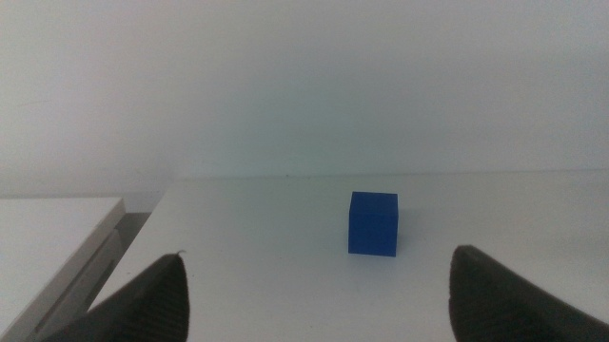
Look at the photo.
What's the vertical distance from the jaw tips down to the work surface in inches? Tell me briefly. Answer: The drop is 7.9 in.
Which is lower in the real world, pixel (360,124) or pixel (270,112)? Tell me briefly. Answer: It's pixel (360,124).
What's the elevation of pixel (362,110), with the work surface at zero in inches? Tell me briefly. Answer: Its height is 3.9 in.
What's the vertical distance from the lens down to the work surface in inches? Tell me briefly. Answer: The camera is at 10.9 in.
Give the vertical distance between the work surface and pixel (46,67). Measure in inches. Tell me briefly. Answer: It's 6.8 in up.
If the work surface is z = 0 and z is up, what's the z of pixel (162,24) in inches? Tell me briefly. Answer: It's 8.7 in up.
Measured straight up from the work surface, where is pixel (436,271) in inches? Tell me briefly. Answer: Its height is 0.0 in.
